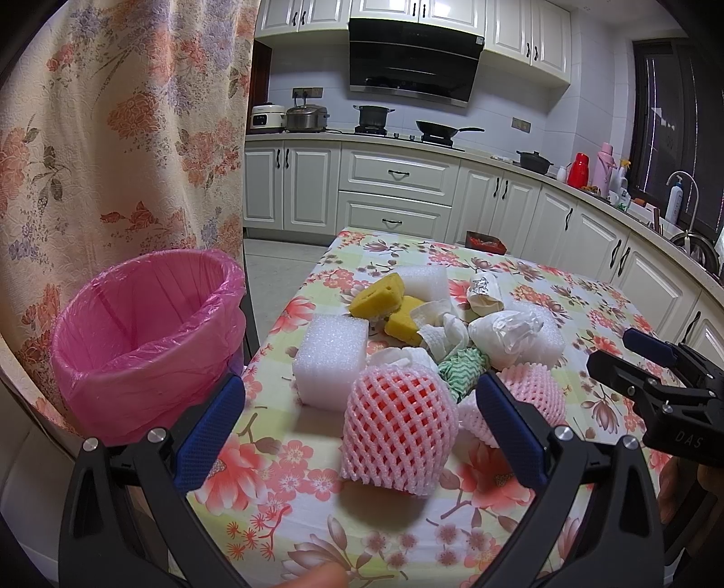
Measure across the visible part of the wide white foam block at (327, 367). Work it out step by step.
True size ≈ 8.5 cm
Edges: (321, 408), (337, 315)
Apparent size = sqrt((337 - 321)^2 + (408 - 315)^2) = 94 px
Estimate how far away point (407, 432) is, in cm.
15.8
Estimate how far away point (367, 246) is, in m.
0.540
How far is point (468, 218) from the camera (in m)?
1.651
